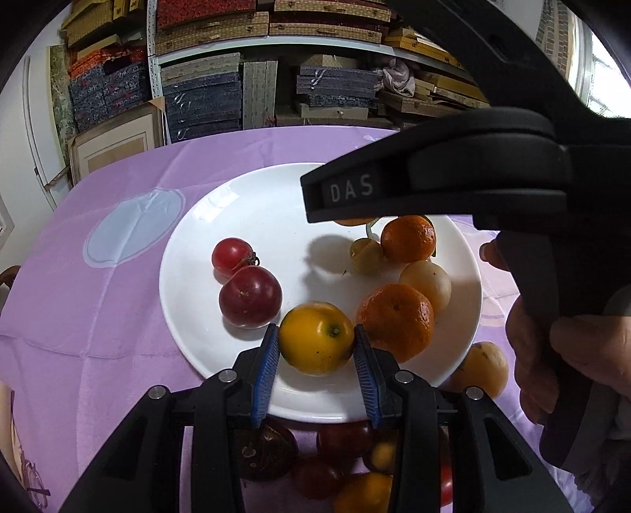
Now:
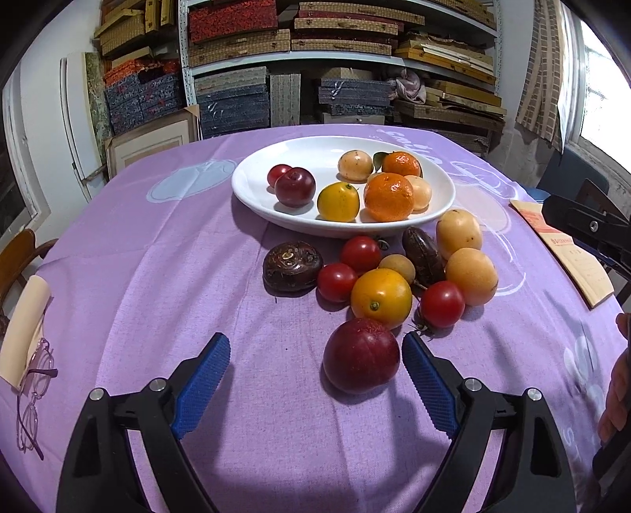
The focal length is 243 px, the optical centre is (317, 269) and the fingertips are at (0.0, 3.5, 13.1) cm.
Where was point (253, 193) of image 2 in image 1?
[193, 293]
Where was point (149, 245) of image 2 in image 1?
[85, 354]
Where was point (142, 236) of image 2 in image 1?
[77, 332]
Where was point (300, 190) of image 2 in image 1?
[258, 311]
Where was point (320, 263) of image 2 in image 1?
[294, 452]
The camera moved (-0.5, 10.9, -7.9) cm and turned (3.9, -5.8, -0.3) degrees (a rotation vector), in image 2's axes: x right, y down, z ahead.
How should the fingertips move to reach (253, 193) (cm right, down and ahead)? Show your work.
Match in image 1: (193, 293)
Lens distortion: significant, but it mostly cancels in the depth
Without the rotation = (193, 293) rotated by (-3.9, 5.8, 0.3) degrees = (222, 308)
Parallax in y = 308 - 193 = 115 px
Pixels from centre = 308 - 269 = 39 px
Depth = (focal length * move down - pixels from centre * move ahead) / parallax = (243 * 10.9 - 39 * (-7.9)) / 115 = (2648.7 - (-308.1)) / 115 = 2956.8 / 115 = 25.7 cm
Right of the camera ~ -7.1 cm
Down from the camera ~ -8.5 cm
Offset = (right, down, depth) - fingertips = (-7.1, -8.5, 25.7) - (0.0, 3.5, 13.1) = (-7.1, -12.0, 12.6) cm
Is that point where the fingertips would close? no
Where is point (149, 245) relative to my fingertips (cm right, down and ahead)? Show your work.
Match in image 1: (85, 354)
Lens distortion: too large to triangulate
Estimated depth ~ 22.3 cm
Right of the camera ~ -18.7 cm
Down from the camera ~ -2.6 cm
Offset = (right, down, depth) - fingertips = (-18.7, -2.6, 22.3) - (0.0, 3.5, 13.1) = (-18.7, -6.1, 9.2) cm
Is that point where the fingertips would close? no
